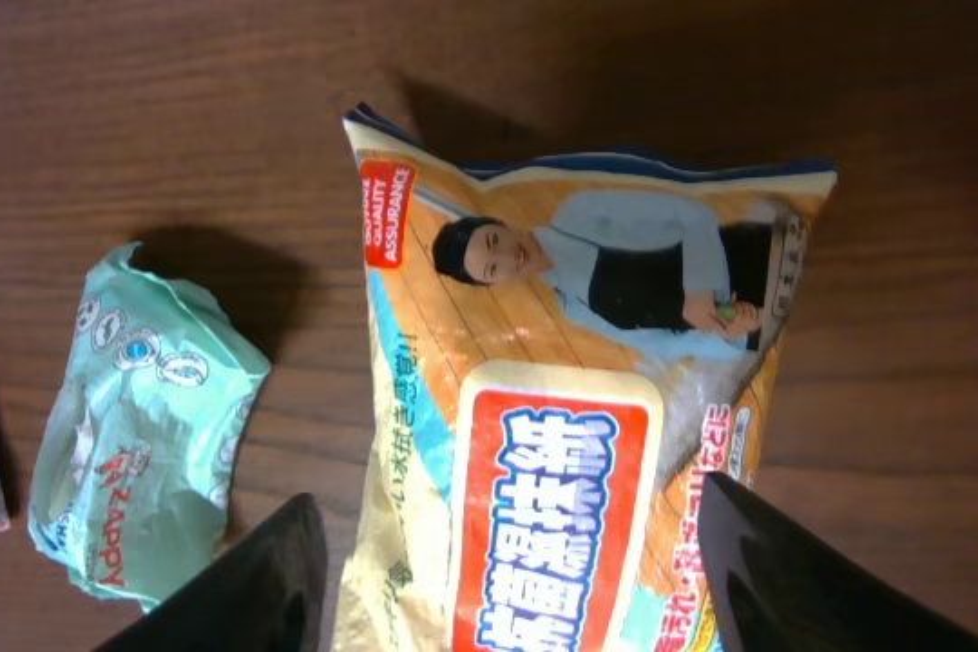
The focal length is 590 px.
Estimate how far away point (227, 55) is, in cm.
19.6
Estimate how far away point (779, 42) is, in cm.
17.2
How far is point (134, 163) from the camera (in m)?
0.205
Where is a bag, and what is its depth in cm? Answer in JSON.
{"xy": [585, 274], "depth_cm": 13.6}
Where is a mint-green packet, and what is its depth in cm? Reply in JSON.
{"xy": [167, 372], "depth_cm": 17.3}
